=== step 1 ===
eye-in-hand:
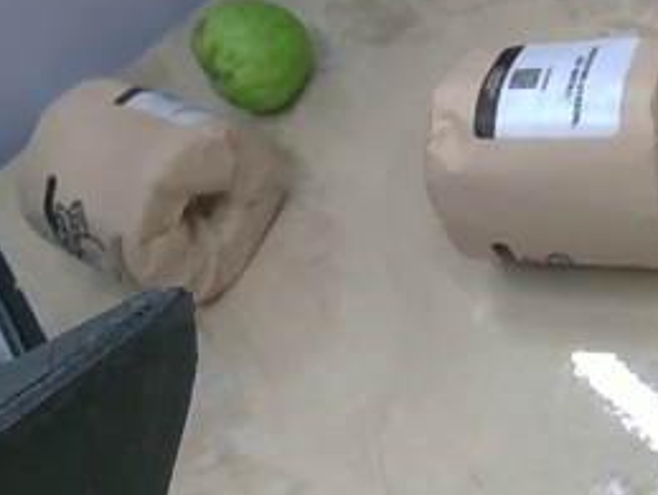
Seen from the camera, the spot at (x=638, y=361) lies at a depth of 46.4 cm.
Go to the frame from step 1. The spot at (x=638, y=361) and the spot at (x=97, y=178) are 30.4 cm apart.
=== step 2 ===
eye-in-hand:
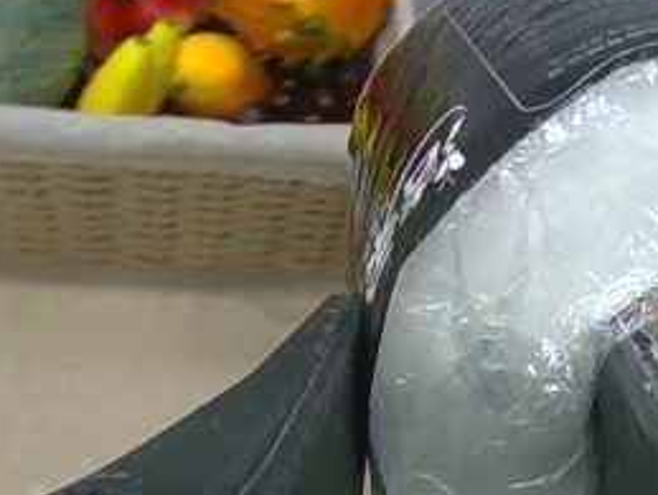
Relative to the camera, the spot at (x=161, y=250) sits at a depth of 65.9 cm.
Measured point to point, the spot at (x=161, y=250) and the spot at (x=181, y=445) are 57.5 cm apart.
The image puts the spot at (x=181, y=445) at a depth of 9.2 cm.
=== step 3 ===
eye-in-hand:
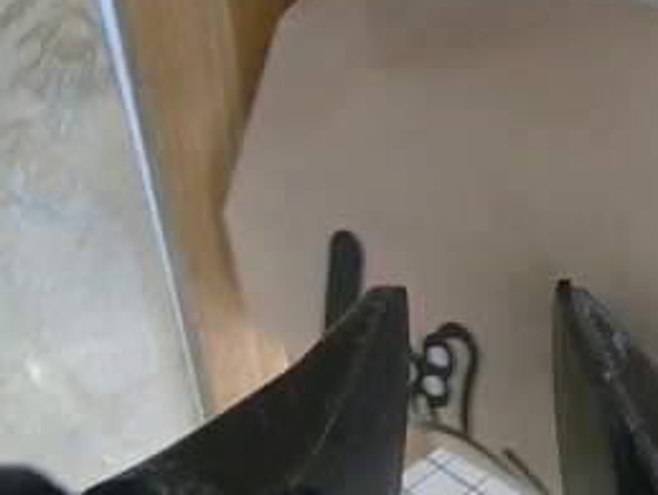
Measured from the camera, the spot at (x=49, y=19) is 19.7 cm away.
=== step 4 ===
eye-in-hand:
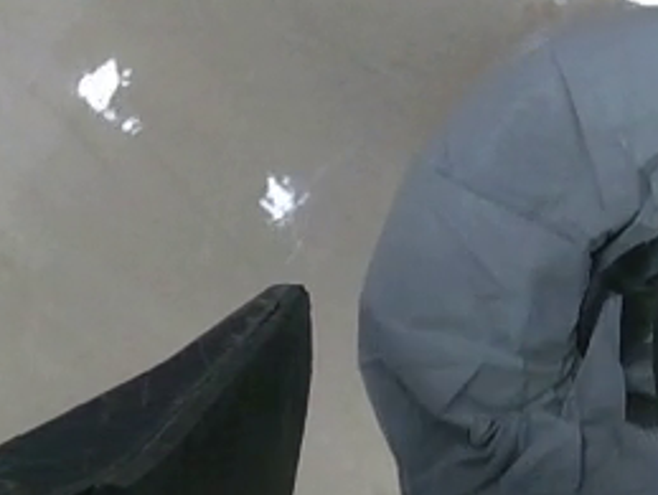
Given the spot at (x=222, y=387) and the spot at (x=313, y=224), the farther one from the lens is the spot at (x=313, y=224).
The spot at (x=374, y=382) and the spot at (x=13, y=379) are 18.3 cm apart.
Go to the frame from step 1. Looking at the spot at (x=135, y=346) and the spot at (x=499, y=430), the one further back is the spot at (x=499, y=430).
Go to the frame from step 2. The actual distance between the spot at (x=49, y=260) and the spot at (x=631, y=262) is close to 59.3 cm.
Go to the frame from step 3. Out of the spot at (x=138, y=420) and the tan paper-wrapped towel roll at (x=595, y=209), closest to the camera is the tan paper-wrapped towel roll at (x=595, y=209).
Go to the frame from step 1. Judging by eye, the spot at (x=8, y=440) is 9.9 cm from the camera.
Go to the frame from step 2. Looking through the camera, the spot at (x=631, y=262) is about 11.4 cm away.
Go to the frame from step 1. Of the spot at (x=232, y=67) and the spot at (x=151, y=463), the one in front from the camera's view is the spot at (x=151, y=463).
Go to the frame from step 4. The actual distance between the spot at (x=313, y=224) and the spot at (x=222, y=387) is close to 18.1 cm.
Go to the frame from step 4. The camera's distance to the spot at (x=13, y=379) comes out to 31.6 cm.
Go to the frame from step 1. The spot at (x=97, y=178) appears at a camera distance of 56.7 cm.
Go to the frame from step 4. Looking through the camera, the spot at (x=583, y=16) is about 25.7 cm away.
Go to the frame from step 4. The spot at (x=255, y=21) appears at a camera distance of 27.8 cm.
